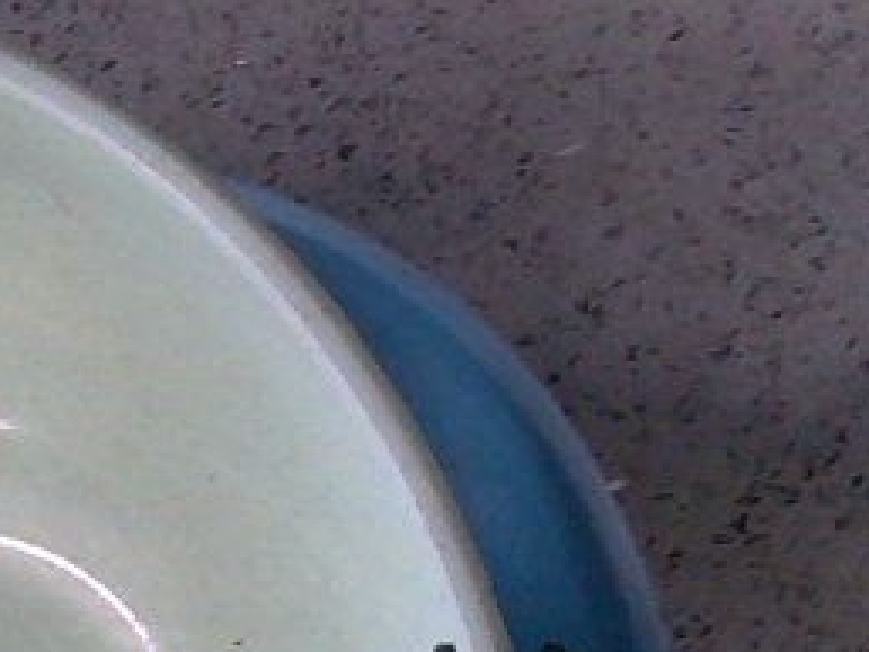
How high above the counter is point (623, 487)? Its height is 0.000 meters.
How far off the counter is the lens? The camera is at 0.172 meters.
